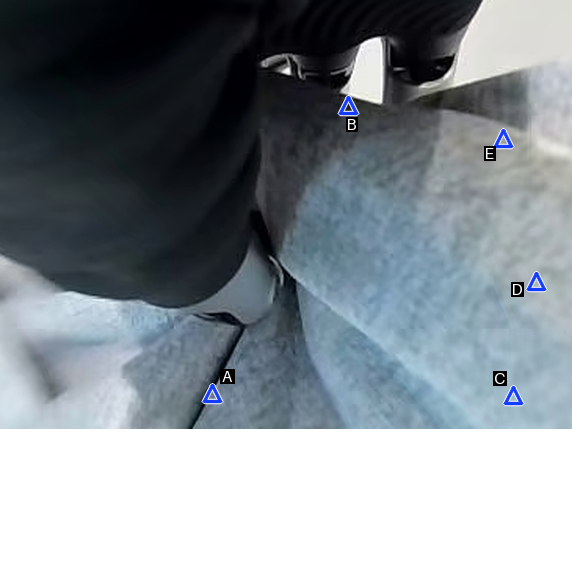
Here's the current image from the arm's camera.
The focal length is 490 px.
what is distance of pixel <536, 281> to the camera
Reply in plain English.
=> Estimated at 3.1 in.
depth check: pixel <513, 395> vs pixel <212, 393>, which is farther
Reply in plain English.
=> Pixel <212, 393>, I'd say.
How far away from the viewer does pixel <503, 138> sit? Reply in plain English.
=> That's 3.6 in.
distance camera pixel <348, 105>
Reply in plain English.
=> Looks like 4.1 in.
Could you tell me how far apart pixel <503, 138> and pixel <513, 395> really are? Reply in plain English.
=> Close to 1.8 in.
